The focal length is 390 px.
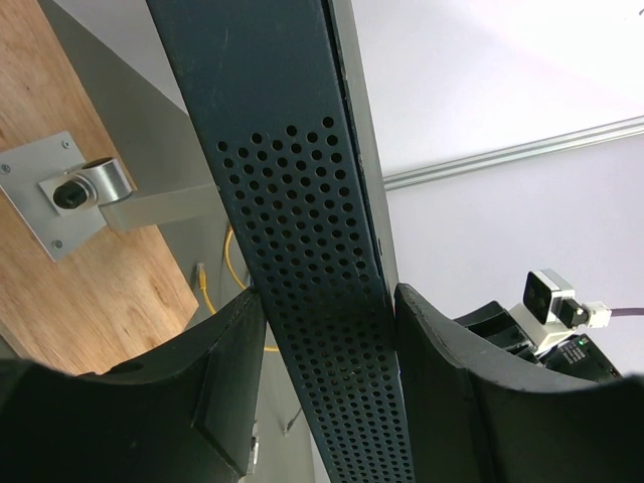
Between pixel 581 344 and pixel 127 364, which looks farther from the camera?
pixel 581 344

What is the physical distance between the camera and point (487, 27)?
0.562 meters

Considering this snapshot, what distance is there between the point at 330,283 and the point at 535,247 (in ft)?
2.990

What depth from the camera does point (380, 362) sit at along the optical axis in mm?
137

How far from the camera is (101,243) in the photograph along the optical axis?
41.0 cm

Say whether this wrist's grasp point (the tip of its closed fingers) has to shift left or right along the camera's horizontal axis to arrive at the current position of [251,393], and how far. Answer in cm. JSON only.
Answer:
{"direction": "left", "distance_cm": 2.4}

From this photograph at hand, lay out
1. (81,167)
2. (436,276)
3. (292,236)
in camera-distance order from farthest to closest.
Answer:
(436,276) → (81,167) → (292,236)

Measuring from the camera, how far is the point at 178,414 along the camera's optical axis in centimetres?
6.6

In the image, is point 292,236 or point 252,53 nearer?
point 252,53

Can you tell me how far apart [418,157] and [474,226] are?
215mm

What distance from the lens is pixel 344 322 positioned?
129mm

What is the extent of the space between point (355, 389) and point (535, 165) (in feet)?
3.141

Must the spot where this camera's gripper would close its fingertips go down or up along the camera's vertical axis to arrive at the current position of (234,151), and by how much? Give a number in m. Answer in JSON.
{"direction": "up", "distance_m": 0.043}

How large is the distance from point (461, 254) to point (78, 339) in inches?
31.53

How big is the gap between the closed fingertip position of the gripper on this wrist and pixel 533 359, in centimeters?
30.4

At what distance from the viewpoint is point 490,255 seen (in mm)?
921

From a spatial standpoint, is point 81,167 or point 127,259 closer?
point 81,167

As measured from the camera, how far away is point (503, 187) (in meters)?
0.944

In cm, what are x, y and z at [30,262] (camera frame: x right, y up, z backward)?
(-25.3, -1.7, -33.1)

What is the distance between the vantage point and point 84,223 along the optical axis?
39.1 centimetres

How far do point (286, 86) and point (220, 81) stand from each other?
17 mm

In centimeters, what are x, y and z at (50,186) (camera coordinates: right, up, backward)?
(-24.7, 5.0, -34.7)

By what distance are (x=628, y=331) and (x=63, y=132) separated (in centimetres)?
103.6

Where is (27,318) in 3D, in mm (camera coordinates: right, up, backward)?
(-247, -63, -321)

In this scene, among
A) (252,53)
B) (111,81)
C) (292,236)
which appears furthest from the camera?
(111,81)

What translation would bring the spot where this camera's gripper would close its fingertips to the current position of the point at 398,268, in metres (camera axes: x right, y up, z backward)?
(0.176, -0.045, -0.824)

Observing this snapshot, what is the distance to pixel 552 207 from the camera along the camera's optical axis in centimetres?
90.6
